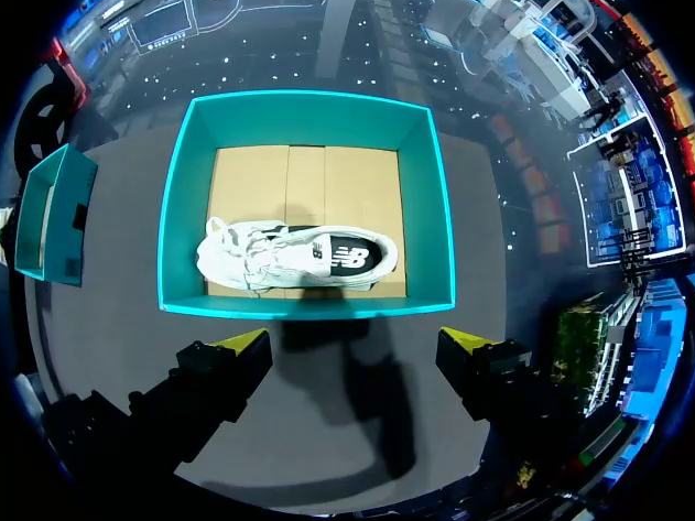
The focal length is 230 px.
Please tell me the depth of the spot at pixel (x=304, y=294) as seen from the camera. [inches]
The spot at pixel (x=304, y=294) sits about 14.5 in away.
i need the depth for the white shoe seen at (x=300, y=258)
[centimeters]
It's 28.1 cm away.
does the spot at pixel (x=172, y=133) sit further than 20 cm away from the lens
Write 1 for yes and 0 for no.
1
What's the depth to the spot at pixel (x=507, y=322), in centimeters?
I'd say 46.1 cm.
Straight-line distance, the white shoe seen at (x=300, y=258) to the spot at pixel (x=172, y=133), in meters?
It's about 0.425 m.
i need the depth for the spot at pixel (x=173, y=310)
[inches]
Somewhere near 8.3 in.
